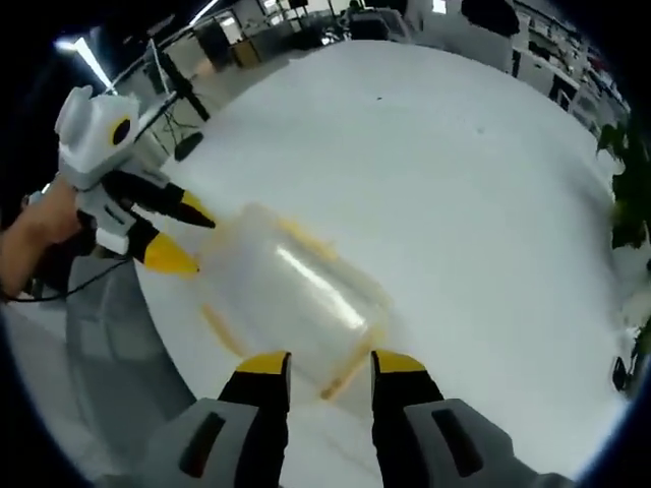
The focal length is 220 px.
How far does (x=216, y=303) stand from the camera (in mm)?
250

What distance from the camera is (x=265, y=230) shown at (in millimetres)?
276

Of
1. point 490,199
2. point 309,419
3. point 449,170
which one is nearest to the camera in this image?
point 309,419

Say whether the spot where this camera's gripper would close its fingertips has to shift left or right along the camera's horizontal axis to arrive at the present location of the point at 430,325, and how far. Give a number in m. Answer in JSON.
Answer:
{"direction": "right", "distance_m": 0.091}

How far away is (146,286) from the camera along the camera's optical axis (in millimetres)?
299

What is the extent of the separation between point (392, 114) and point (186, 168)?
47.5 cm

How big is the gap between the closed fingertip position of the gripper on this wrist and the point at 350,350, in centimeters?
8.3

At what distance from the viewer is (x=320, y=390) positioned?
186 millimetres

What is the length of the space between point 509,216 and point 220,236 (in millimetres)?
409

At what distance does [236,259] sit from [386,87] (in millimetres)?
472

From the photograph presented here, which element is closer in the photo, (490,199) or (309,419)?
(309,419)

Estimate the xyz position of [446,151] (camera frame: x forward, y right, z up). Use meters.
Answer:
(0.266, 0.178, 0.150)

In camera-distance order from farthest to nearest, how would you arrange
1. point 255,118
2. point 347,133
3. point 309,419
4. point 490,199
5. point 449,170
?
1. point 255,118
2. point 347,133
3. point 449,170
4. point 490,199
5. point 309,419

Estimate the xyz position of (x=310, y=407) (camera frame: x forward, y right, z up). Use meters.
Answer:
(0.180, -0.018, -0.162)

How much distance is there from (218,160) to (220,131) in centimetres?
14.3

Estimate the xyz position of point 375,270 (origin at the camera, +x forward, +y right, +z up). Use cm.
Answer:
(22.4, 5.0, -2.2)

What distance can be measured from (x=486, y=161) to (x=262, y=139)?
0.403m

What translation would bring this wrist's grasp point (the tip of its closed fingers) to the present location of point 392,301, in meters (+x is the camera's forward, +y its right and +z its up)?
(0.080, 0.053, 0.004)

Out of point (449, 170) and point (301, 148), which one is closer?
point (449, 170)

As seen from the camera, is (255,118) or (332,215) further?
(255,118)

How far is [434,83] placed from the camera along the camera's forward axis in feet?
1.187

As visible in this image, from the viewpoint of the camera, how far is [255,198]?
305 mm

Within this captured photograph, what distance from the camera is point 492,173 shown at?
0.774 feet

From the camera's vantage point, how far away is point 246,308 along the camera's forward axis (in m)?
0.238

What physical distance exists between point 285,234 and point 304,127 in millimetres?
229

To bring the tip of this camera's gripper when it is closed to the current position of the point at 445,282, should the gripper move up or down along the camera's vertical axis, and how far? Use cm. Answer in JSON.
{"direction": "up", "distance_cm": 2.2}

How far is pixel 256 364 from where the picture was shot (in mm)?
89
